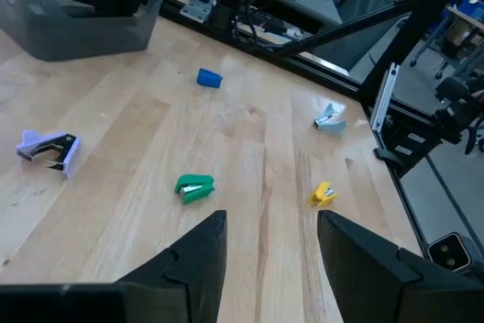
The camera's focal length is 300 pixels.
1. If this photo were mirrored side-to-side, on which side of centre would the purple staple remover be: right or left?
Right.
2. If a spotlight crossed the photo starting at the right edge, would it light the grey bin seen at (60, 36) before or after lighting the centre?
After.
